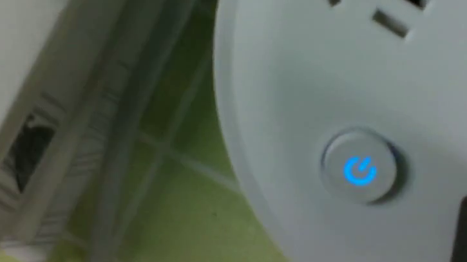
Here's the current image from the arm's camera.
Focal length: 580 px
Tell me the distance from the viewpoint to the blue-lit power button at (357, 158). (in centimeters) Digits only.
11.8

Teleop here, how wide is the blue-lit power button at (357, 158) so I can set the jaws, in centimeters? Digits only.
1.5

